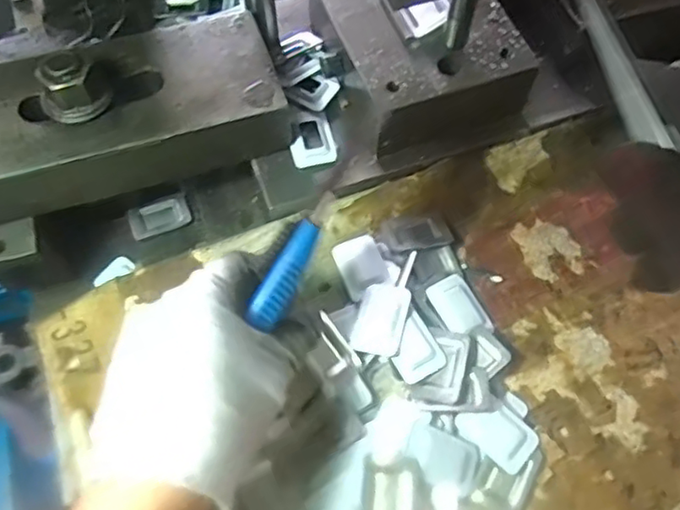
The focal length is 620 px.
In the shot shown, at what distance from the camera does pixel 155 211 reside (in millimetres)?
425

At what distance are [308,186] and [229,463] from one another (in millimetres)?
181

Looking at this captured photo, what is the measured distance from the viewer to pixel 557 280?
365 millimetres

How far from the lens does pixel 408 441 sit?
0.306 metres

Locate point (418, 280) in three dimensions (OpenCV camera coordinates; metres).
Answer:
(0.046, 0.015, 0.363)

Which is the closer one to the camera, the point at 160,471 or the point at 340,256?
the point at 160,471

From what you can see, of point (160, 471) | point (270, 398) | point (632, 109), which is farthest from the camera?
point (632, 109)

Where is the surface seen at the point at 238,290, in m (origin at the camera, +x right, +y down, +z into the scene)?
(-0.047, 0.016, 0.286)

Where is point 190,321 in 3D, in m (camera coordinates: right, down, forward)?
(-0.065, 0.029, 0.268)

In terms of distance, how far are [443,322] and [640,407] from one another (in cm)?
11.5

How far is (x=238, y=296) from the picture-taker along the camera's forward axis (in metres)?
0.284

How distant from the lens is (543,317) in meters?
0.356

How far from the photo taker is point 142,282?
1.173 feet

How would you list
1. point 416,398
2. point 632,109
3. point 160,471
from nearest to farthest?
point 160,471
point 632,109
point 416,398

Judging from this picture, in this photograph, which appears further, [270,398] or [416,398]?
[416,398]

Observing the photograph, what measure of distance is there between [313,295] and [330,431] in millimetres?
84

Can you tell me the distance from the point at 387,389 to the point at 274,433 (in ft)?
0.221

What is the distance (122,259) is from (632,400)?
0.322m

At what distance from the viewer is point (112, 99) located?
34.3cm

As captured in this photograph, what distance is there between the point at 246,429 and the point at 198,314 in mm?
53

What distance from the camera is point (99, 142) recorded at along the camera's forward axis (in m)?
0.331

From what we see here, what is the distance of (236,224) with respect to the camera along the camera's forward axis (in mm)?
393

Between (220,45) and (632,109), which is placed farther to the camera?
(220,45)
